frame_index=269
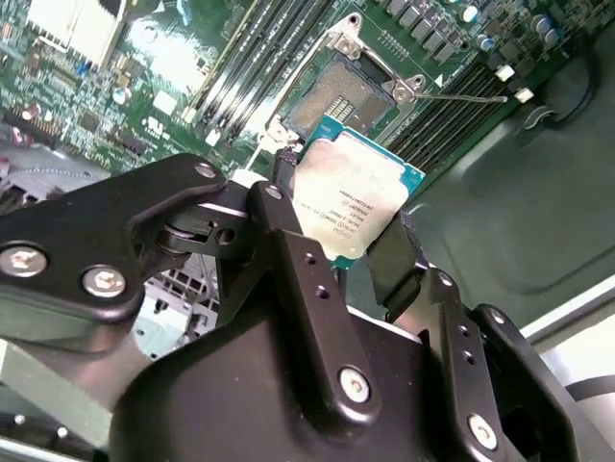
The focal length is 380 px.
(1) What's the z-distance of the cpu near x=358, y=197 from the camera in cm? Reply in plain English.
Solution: Relative to the camera, the cpu near x=358, y=197 sits at a depth of 14.5 cm.
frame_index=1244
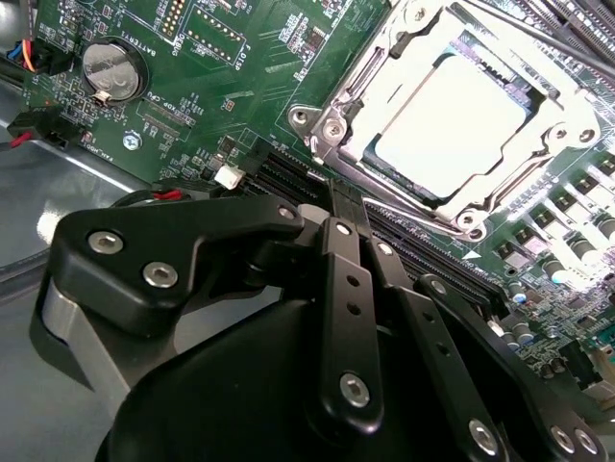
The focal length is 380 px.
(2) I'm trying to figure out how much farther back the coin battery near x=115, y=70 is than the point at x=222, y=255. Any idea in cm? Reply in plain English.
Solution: Depth-wise, the coin battery near x=115, y=70 exceeds the point at x=222, y=255 by 3.6 cm.
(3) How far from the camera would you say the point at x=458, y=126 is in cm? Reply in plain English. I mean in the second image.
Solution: Looking through the camera, the point at x=458, y=126 is about 13.7 cm away.
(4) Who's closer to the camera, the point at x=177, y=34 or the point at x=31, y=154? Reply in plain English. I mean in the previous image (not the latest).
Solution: For the point at x=177, y=34 versus the point at x=31, y=154, closer to the camera is the point at x=177, y=34.
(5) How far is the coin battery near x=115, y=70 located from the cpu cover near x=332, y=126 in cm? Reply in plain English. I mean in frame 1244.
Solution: The Euclidean distance from the coin battery near x=115, y=70 to the cpu cover near x=332, y=126 measures 8.1 cm.
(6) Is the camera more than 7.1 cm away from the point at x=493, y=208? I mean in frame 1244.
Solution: yes
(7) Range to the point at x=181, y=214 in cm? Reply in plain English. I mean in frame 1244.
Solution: Measured from the camera, the point at x=181, y=214 is 9.2 cm away.
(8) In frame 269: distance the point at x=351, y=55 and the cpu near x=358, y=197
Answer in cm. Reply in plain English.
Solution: The cpu near x=358, y=197 lies at a distance from the point at x=351, y=55 of about 12.9 cm.
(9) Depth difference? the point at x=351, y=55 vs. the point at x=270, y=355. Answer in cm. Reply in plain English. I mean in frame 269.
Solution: The distance from the camera to the point at x=351, y=55 exceeds that to the point at x=270, y=355 by 16.2 cm.
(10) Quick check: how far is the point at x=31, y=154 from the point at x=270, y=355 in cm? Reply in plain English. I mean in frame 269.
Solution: The distance from the point at x=31, y=154 to the point at x=270, y=355 is 29.1 cm.
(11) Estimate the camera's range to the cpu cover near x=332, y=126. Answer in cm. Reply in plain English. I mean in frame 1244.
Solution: Seen from the camera, the cpu cover near x=332, y=126 lies at a depth of 14.2 cm.
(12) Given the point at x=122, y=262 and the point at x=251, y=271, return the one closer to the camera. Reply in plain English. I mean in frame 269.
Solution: Checking the point at x=122, y=262 against the point at x=251, y=271, the one with less depth is the point at x=122, y=262.
